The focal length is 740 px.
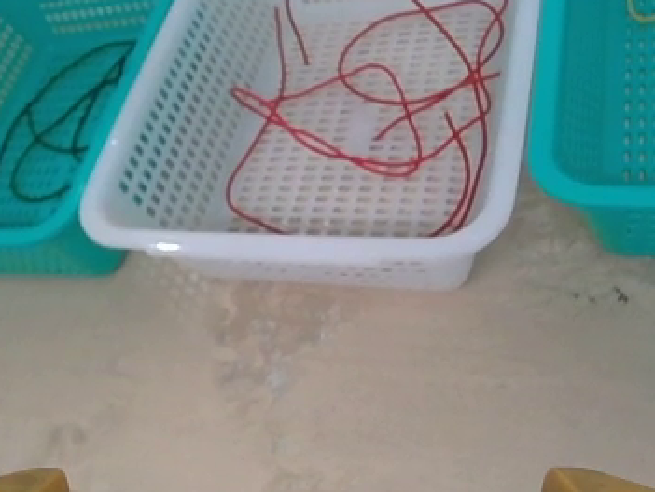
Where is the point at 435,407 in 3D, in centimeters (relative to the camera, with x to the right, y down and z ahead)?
(6.3, 9.4, 43.3)

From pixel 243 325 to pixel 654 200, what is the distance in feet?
0.888

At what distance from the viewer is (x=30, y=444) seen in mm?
495

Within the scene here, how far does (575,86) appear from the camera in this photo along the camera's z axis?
440mm

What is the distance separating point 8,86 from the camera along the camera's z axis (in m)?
0.719

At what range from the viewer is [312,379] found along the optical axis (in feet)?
1.526

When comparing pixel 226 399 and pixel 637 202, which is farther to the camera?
pixel 226 399

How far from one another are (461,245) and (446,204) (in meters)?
0.140

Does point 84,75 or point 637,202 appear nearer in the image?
point 637,202

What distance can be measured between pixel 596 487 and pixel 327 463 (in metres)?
0.361

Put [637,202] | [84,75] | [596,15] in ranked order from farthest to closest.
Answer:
[84,75]
[596,15]
[637,202]

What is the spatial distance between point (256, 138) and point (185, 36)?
9.6 centimetres

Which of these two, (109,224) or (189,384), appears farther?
(189,384)

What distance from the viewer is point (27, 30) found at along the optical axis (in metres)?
0.740

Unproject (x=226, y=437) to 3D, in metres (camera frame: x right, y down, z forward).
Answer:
(-0.063, 0.120, 0.459)

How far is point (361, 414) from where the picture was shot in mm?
443

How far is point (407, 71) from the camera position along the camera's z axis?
584 millimetres

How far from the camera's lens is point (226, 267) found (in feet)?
1.611

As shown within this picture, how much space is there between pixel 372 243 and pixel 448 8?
313mm

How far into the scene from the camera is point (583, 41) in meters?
0.471

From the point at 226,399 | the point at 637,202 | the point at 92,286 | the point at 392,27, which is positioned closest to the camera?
the point at 637,202

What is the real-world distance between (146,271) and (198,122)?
0.120 meters

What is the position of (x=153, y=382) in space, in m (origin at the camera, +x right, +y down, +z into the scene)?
(-0.118, 0.093, 0.496)
